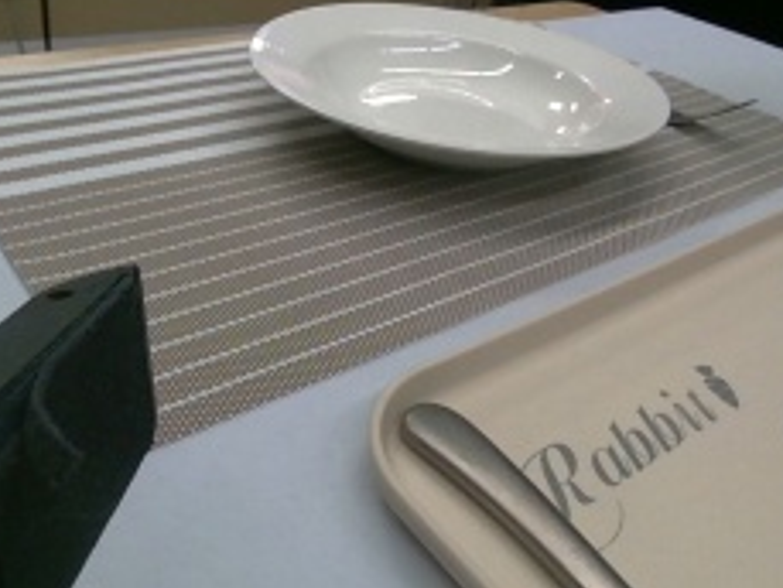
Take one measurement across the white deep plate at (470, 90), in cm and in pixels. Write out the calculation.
Real span ≈ 19.8 cm
Opposite edges: (249, 54), (661, 122)
Span in pixels = √((661 − 249)² + (122 − 54)²) = 418 px
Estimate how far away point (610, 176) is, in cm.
37.7
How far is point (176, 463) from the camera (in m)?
0.194
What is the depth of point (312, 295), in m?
0.262
